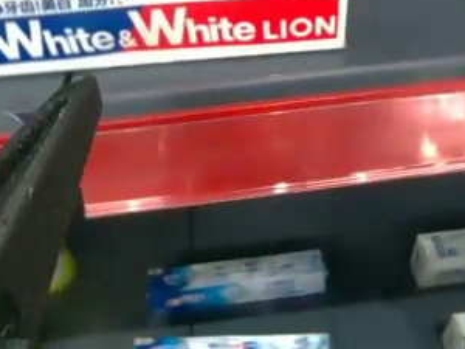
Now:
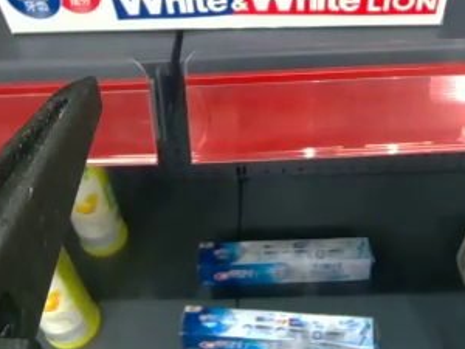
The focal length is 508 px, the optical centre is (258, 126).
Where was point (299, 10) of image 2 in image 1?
[192, 42]
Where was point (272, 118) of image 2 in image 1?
[168, 162]
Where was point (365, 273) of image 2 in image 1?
[319, 286]
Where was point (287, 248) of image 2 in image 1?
[239, 268]
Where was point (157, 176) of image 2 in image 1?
hidden
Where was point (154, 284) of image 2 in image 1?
[103, 317]
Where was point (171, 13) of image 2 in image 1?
[54, 54]
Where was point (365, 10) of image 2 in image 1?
[261, 38]
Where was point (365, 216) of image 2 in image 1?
[317, 227]
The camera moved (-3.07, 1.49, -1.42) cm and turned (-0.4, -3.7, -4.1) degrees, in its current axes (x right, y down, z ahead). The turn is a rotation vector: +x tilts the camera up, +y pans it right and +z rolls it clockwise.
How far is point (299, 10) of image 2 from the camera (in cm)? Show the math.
Match in image 1: (192, 42)
Lens distortion: small
Without the rotation = (192, 42) rotated by (0.4, 3.7, 4.1) degrees = (231, 36)
Parallax in x = 231 - 299 = -68 px
Pixels from centre = 231 - 258 = -27 px
Depth = (focal length · move right - pixels from centre · move ahead) / parallax = (508 · (-3.07) - (-27) · (-1.42)) / (-68) = (-1559.56 - 38.34) / (-68) = -1597.9 / (-68) = 23.5 cm
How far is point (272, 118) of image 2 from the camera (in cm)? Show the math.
Match in image 1: (168, 162)
Lens distortion: small
Without the rotation = (168, 162) rotated by (0.4, 3.7, 4.1) degrees = (199, 153)
Parallax in x = 199 - 272 = -73 px
Pixels from centre = 199 - 258 = -59 px
Depth = (focal length · move right - pixels from centre · move ahead) / parallax = (508 · (-3.07) - (-59) · (-1.42)) / (-73) = (-1559.56 - 83.78) / (-73) = -1643.34 / (-73) = 22.5 cm
